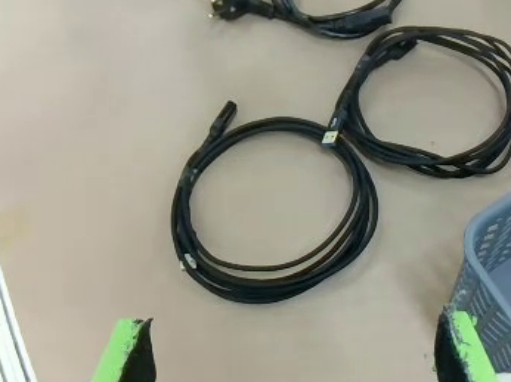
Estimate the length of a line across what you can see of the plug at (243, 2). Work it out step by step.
Actual span ~ 5.6 cm
Opposite edges: (211, 2), (265, 2)
Span in pixels = 265 - 211 = 54 px
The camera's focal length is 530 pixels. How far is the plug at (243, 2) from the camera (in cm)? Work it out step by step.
Depth = focal length * actual span / span in pixels = 530 * 5.6 / 54 = 55.0 cm
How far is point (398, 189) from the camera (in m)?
0.442
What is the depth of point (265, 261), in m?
0.418
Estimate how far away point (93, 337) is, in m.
0.395
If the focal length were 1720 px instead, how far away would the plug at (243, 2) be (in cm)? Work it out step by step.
Depth = focal length * actual span / span in pixels = 1720 * 5.6 / 54 = 178.4 cm
